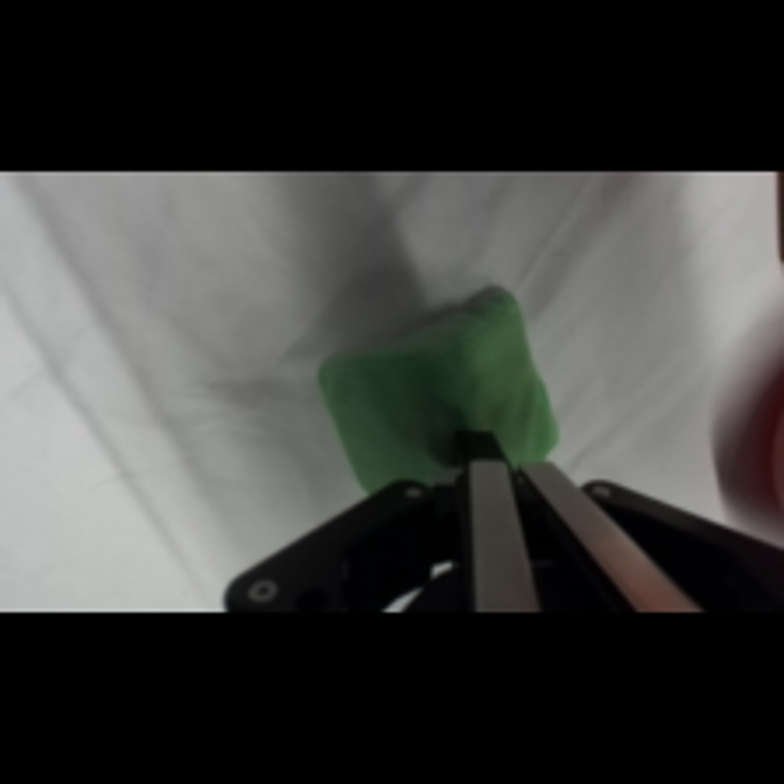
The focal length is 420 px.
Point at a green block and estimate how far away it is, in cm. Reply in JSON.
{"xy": [397, 411], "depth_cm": 16.9}
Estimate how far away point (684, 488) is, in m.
0.24
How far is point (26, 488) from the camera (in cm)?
20.3
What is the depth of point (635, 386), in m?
0.22
